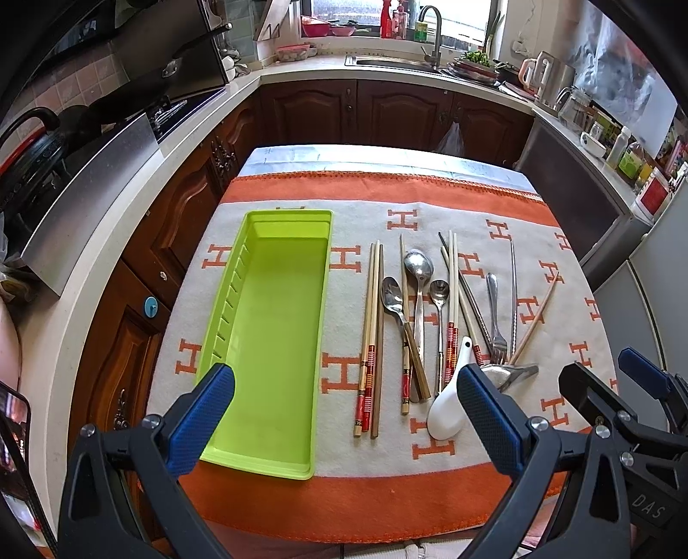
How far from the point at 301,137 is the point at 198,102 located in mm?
463

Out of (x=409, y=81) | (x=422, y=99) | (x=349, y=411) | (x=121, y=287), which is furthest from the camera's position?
(x=422, y=99)

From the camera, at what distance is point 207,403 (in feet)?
0.280

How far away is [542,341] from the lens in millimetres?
276

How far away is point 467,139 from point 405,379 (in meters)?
1.034

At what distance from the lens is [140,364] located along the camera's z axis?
34.3cm

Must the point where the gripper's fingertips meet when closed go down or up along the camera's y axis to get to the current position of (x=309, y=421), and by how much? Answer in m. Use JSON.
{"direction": "down", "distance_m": 0.091}

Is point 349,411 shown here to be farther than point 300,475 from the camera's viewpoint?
Yes

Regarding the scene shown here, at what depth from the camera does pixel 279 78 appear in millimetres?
689

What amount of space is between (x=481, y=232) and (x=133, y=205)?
0.541 m

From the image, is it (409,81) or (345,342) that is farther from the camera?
(409,81)

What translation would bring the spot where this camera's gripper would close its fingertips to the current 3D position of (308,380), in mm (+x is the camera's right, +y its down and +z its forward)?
(-34, 55, 126)

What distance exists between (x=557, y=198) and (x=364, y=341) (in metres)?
0.920

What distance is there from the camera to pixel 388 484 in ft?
0.654

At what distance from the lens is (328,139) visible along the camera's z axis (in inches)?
35.91

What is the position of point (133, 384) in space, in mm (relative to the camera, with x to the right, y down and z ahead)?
(-344, 151, 313)

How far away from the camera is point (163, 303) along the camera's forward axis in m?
0.412

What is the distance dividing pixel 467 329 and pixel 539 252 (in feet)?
0.765

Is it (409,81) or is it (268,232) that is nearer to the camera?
(268,232)

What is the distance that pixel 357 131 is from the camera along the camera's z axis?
2.887 ft

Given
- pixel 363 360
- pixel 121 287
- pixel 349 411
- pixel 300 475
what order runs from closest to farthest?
pixel 300 475, pixel 349 411, pixel 363 360, pixel 121 287

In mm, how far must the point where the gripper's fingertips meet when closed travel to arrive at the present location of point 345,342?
151

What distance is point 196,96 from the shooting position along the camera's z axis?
57.8 cm

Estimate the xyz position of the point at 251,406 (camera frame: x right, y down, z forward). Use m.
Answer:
(-0.092, 0.116, 0.239)

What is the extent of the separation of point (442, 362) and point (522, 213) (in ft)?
1.194

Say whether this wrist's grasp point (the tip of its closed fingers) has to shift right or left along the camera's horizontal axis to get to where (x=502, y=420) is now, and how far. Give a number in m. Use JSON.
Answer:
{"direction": "right", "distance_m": 0.054}

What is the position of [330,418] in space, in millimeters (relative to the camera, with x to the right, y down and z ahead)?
(-11, 123, 237)
